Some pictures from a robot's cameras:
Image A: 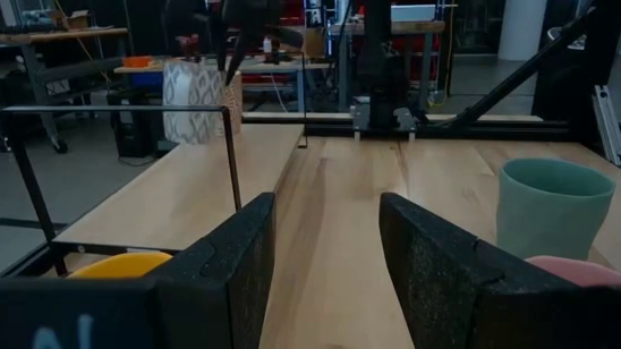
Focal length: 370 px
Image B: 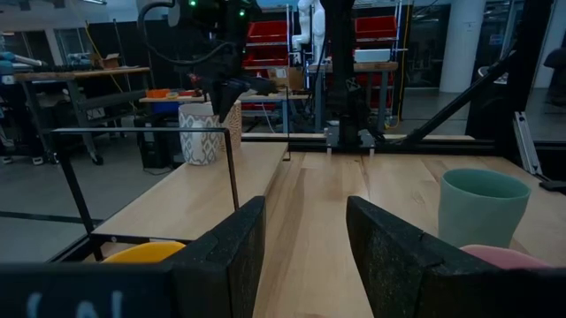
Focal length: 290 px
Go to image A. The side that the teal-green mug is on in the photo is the right.
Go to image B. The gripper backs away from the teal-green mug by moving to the left.
